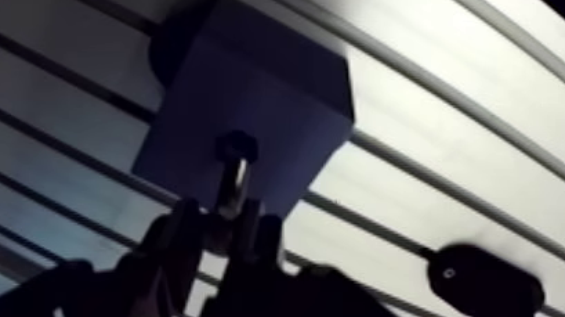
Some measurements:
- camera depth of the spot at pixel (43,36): 27.8 cm
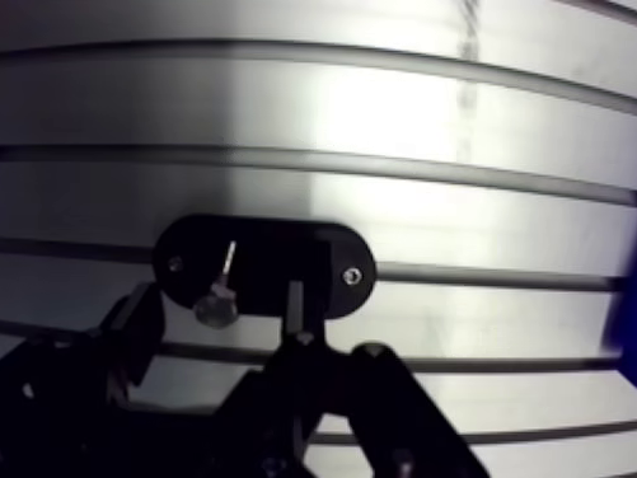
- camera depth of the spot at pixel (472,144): 21.9 cm
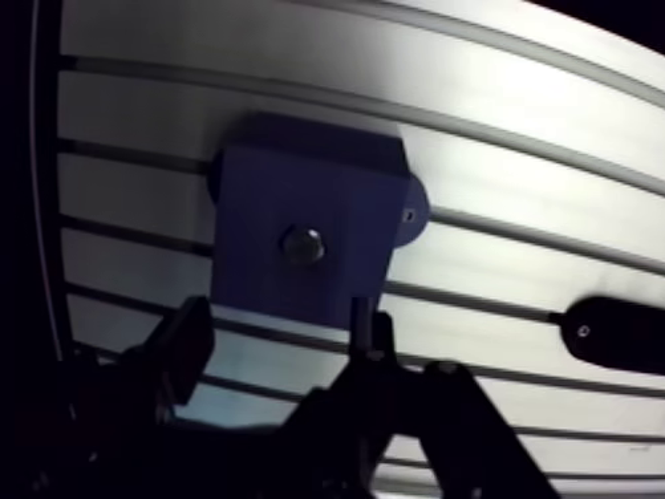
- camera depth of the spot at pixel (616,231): 26.8 cm
